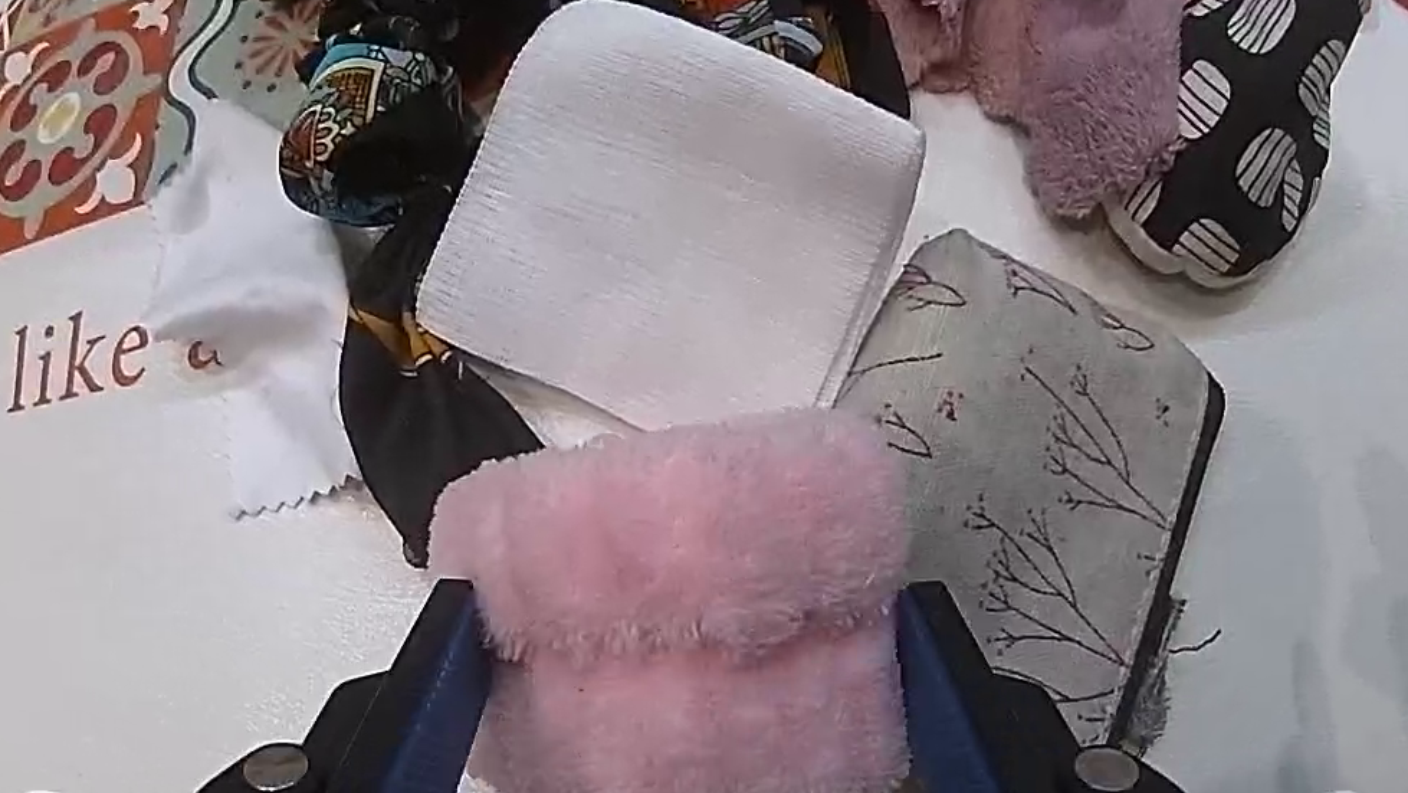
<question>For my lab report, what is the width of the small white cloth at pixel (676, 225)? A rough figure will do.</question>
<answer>Around 83 millimeters.</answer>
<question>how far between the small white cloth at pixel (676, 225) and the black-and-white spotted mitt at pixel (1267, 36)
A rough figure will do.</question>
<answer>Around 131 millimeters.</answer>
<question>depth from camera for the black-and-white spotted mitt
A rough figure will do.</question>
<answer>Around 145 millimeters.</answer>
